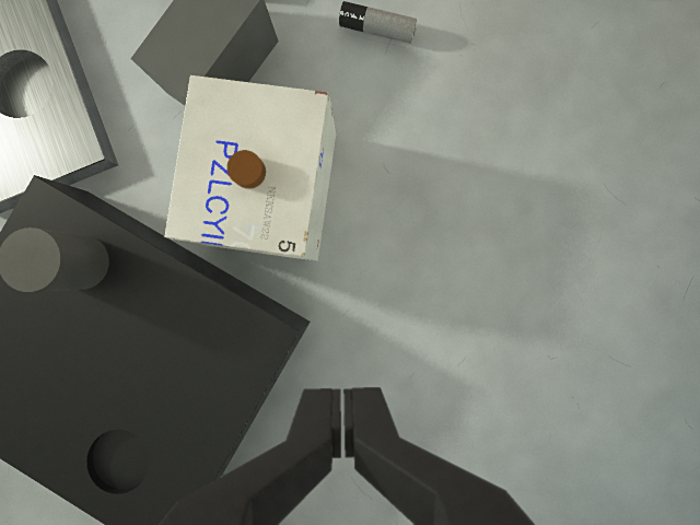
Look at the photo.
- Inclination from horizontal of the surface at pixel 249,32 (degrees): 90 deg
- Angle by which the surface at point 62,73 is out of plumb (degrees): 90 deg
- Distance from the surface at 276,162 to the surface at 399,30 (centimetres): 13.0 cm
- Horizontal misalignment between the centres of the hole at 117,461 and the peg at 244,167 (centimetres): 17.5 cm
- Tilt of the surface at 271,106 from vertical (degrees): 90 deg
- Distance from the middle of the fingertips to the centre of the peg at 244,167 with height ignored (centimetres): 10.7 cm
